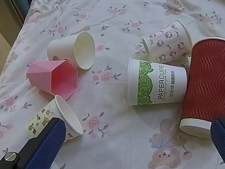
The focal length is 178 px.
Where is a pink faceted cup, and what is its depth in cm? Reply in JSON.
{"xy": [53, 77], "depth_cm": 26.2}
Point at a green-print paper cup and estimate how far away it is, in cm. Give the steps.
Pixel: (155, 86)
Endpoints: (126, 81), (186, 81)
Span in the image = 186 - 126 = 60 px
Real span ≈ 8.4 cm
Depth = focal length * real span / span in the image = 178 * 8.4 / 60 = 24.9 cm
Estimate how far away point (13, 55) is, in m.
0.377
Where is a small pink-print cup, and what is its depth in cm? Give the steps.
Pixel: (168, 45)
Endpoints: (147, 55), (189, 35)
Span in the image = sqrt((189 - 147)^2 + (55 - 35)^2) = 47 px
Real span ≈ 7.8 cm
Depth = focal length * real span / span in the image = 178 * 7.8 / 47 = 29.5 cm
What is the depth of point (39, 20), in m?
0.465
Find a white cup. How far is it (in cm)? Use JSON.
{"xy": [73, 50], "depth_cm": 29.0}
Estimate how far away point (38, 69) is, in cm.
28.1
